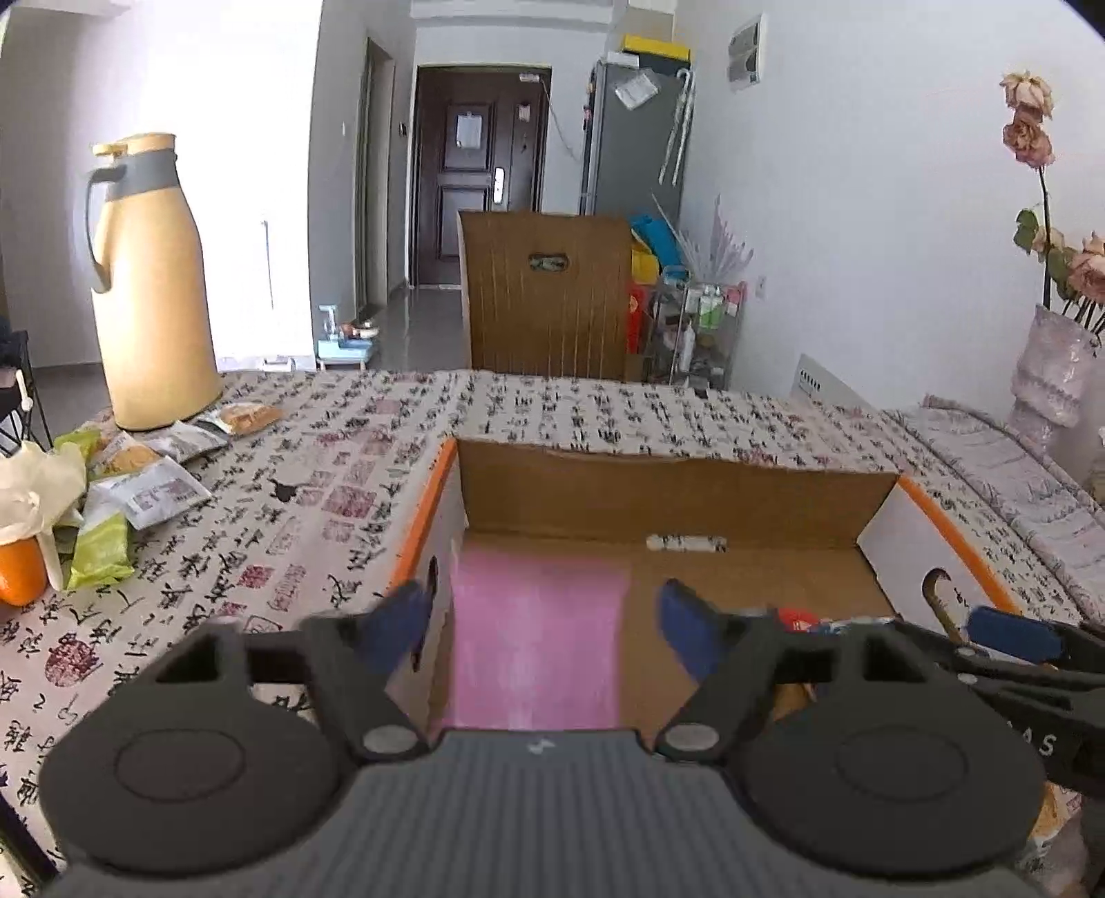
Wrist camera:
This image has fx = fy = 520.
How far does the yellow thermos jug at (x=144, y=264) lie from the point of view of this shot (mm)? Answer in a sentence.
The camera is 364mm from the yellow thermos jug at (x=144, y=264).
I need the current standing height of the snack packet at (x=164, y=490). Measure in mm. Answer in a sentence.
It stands 35mm high.
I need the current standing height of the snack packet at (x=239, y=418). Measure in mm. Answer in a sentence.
It stands 15mm high.
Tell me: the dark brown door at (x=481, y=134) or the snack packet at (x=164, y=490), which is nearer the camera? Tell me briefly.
Should be the snack packet.
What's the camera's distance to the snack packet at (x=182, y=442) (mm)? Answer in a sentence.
Its depth is about 387mm.
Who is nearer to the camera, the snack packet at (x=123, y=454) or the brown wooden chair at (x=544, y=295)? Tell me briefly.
Should be the snack packet.
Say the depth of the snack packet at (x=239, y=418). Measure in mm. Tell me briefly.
437mm or so.
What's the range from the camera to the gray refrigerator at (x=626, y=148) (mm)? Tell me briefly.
2497mm.
